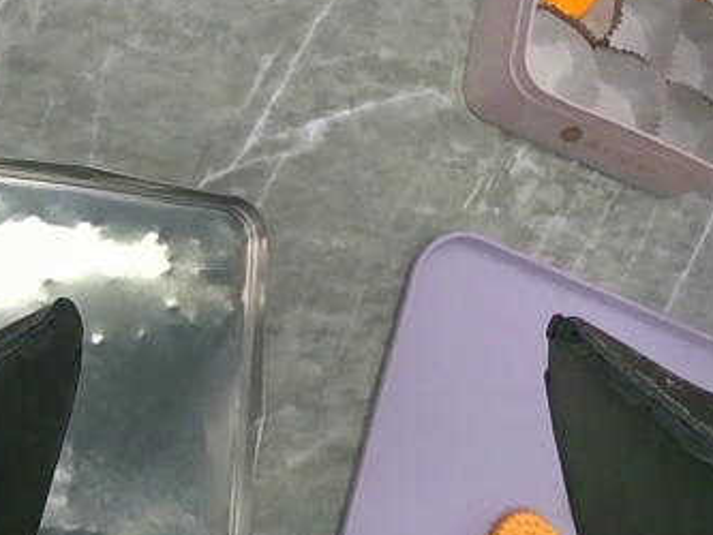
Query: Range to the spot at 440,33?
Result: about 19.2 inches
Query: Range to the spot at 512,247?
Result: about 19.4 inches
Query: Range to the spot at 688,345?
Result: about 21.3 inches
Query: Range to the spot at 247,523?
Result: about 15.9 inches
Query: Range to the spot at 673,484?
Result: about 3.7 inches
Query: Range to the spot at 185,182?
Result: about 16.2 inches
